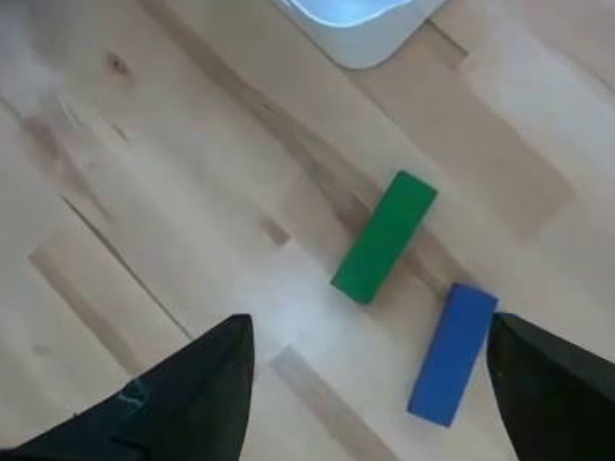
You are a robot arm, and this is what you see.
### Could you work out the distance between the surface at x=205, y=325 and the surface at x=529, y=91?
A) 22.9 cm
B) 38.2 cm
A

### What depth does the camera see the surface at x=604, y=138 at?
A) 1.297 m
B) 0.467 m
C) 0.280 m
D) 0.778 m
C

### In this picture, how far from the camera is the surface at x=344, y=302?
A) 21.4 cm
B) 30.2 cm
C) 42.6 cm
B

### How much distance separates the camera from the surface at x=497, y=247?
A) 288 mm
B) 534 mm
A

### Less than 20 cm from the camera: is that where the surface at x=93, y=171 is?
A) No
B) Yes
A

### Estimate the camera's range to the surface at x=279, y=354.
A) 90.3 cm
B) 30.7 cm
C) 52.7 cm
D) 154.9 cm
B

